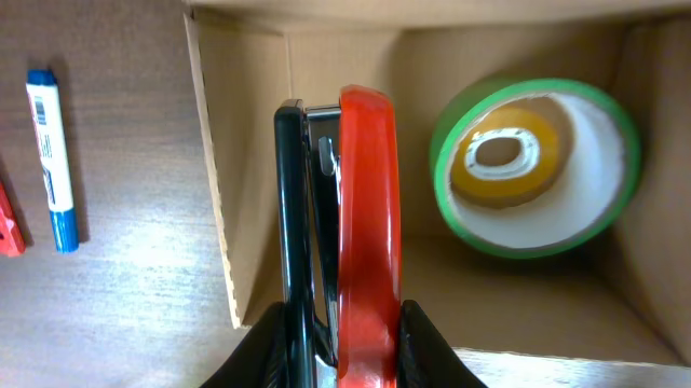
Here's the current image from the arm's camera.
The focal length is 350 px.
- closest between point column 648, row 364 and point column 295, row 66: point column 648, row 364
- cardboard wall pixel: column 243, row 184
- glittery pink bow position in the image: glittery pink bow not visible
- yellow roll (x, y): column 482, row 184
